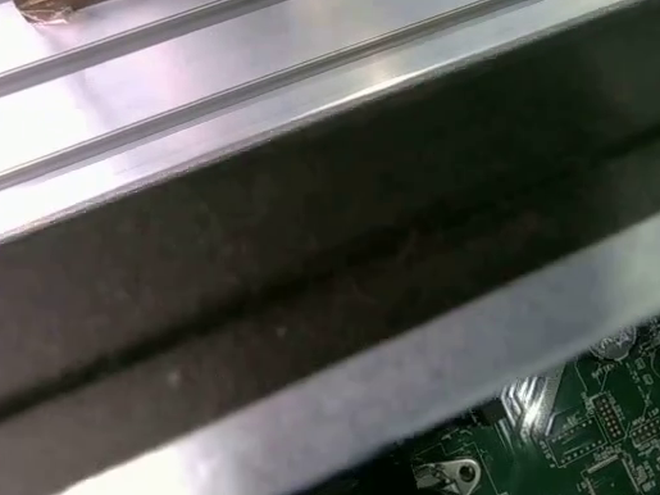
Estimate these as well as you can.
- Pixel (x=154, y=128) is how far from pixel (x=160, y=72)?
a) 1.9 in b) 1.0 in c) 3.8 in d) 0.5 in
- b) 1.0 in
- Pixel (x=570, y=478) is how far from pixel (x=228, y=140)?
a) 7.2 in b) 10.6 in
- a) 7.2 in
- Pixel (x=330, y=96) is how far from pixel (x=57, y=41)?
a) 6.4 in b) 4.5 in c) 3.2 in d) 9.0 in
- b) 4.5 in
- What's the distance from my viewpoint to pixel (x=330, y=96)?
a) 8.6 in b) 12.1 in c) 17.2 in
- a) 8.6 in
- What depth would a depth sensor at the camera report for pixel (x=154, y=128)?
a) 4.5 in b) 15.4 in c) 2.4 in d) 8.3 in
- d) 8.3 in
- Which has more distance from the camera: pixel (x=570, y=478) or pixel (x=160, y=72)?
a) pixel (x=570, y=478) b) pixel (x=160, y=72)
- b) pixel (x=160, y=72)
